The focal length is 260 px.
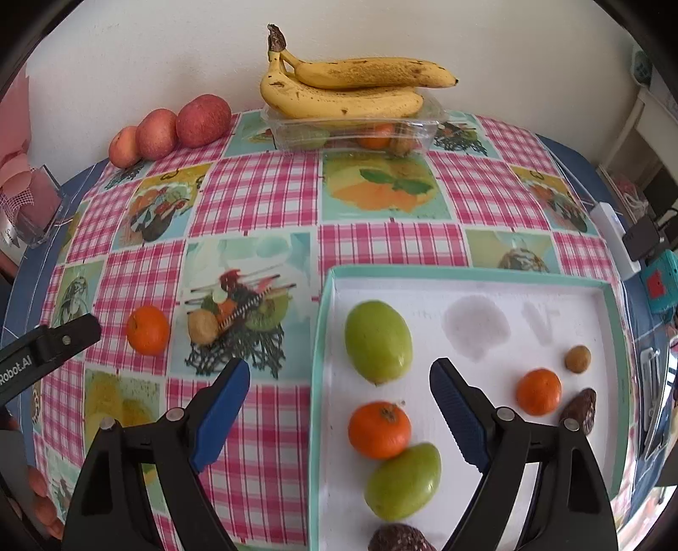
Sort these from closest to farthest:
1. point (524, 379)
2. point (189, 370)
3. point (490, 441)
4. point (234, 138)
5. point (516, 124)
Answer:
point (490, 441) → point (524, 379) → point (189, 370) → point (234, 138) → point (516, 124)

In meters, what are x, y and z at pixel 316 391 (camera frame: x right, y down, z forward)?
(-0.012, 0.055, 0.136)

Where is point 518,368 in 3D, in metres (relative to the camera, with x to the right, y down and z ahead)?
(0.137, 0.059, 0.157)

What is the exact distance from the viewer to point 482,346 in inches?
6.52

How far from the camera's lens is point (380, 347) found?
0.135m

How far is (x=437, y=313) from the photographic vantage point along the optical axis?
0.576ft

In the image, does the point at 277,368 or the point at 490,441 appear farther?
the point at 277,368

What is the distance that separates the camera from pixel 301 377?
163mm

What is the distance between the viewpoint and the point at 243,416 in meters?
0.152

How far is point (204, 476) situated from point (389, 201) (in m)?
0.265

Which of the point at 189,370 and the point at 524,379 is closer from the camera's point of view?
the point at 524,379

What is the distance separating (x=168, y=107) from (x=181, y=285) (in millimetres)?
333

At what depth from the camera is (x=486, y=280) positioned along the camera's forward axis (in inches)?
6.73

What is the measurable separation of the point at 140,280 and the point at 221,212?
103 millimetres

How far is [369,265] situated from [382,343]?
5.2 cm

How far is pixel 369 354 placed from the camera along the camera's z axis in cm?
13.6

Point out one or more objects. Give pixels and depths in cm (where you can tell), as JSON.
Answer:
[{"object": "clear plastic box", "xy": [428, 123]}, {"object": "small brown round fruit", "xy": [577, 359]}, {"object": "worktop", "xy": [263, 198], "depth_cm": 21.8}, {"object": "orange tangerine", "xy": [379, 430], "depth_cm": 12.0}, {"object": "white tray", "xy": [470, 273], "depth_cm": 16.6}]

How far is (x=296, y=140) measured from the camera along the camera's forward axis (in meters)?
0.219
